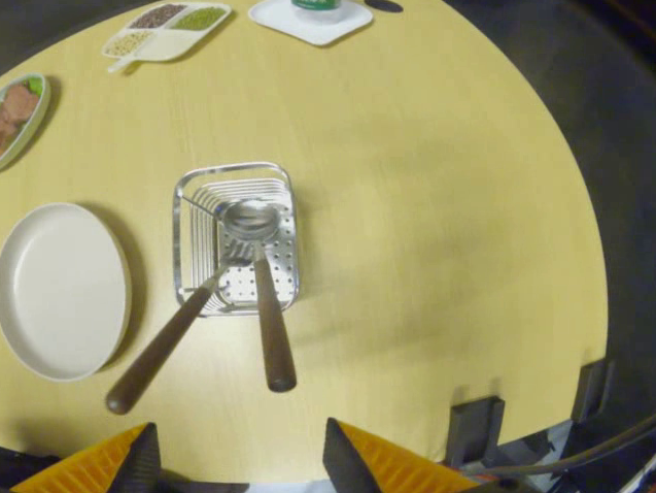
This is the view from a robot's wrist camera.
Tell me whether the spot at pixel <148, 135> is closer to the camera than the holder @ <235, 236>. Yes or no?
no
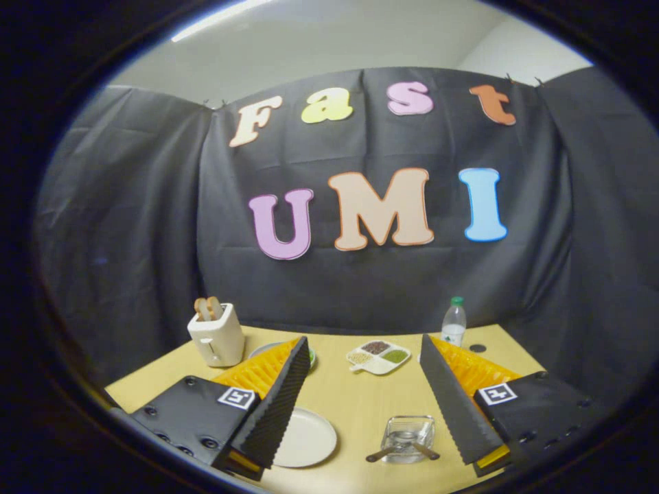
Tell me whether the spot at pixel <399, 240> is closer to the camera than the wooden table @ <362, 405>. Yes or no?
no
